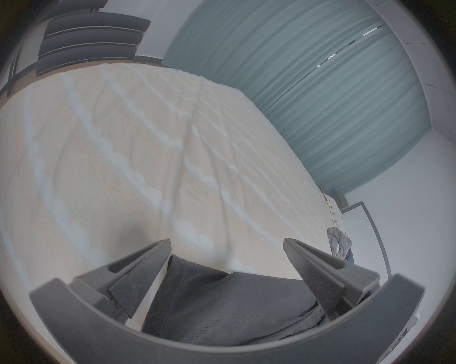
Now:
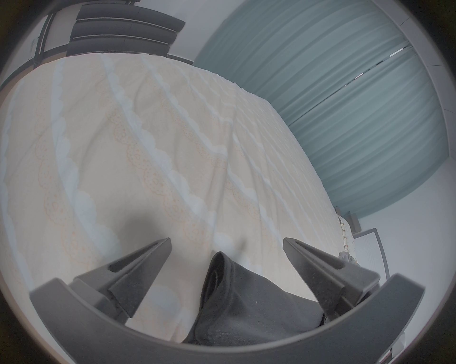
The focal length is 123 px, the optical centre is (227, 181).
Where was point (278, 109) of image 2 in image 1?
[251, 96]
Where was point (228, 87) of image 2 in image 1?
[192, 81]
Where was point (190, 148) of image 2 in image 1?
[146, 146]
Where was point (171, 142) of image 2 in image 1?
[127, 144]
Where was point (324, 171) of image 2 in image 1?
[303, 152]
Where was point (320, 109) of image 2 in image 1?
[293, 92]
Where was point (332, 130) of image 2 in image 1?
[307, 112]
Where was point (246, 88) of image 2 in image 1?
[218, 79]
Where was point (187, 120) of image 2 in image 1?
[143, 121]
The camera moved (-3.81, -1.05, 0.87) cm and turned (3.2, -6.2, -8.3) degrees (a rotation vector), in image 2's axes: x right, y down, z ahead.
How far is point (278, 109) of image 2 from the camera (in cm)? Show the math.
Match in image 1: (251, 96)
Lens distortion: too large to triangulate
Depth ≈ 123.3 cm
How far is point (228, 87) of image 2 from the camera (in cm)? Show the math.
Match in image 1: (192, 81)
Lens distortion: too large to triangulate
Depth ≈ 37.1 cm
